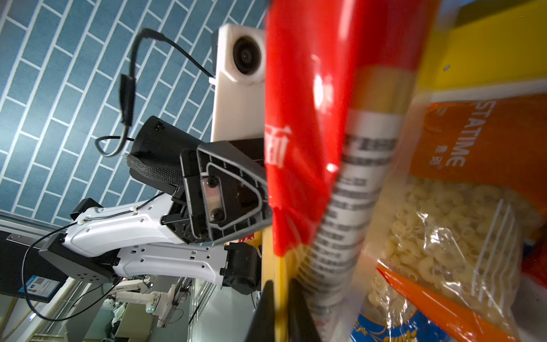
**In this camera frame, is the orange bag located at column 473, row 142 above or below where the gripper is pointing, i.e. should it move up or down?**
up

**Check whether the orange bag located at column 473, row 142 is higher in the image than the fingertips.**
yes

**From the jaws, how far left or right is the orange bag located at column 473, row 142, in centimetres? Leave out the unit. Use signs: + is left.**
-21.4

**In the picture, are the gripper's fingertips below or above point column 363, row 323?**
above

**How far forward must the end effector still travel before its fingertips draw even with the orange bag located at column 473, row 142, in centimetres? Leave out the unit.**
13.9

